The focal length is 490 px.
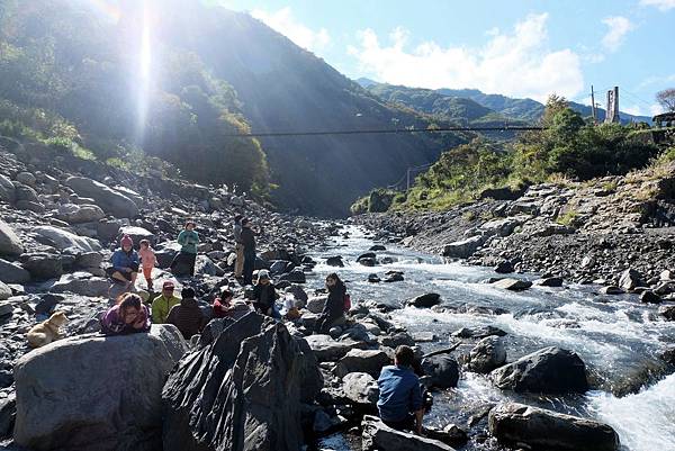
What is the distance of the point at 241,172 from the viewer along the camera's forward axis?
5069 centimetres

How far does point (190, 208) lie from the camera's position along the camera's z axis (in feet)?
97.1

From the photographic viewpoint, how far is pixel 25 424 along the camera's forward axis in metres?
5.48

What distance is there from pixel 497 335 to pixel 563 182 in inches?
1114

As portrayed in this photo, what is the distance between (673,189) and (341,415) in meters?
24.9

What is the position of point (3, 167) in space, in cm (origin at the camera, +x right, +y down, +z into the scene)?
(-1339, -235, 1969)

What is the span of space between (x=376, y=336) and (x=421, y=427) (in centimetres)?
487

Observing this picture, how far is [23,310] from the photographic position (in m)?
9.73

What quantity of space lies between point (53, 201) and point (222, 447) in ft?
55.5

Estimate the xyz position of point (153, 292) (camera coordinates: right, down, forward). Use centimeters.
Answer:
(-481, 176, 1281)

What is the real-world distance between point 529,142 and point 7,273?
53.0 m

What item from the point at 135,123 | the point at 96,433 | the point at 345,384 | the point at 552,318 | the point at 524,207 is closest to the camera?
the point at 96,433

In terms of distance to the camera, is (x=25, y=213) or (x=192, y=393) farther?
(x=25, y=213)

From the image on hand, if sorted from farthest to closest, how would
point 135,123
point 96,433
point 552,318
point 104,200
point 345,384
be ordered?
point 135,123
point 104,200
point 552,318
point 345,384
point 96,433

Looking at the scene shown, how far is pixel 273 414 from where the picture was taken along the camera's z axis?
5.61 meters

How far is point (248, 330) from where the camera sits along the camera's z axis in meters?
6.55

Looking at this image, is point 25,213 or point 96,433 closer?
point 96,433

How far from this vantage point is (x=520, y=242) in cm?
2767

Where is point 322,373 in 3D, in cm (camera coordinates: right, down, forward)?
(-28, 269, 889)

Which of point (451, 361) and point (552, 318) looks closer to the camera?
point (451, 361)

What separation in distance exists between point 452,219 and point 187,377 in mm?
36435

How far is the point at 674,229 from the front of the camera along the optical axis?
72.0ft

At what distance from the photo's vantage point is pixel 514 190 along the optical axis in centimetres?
4125
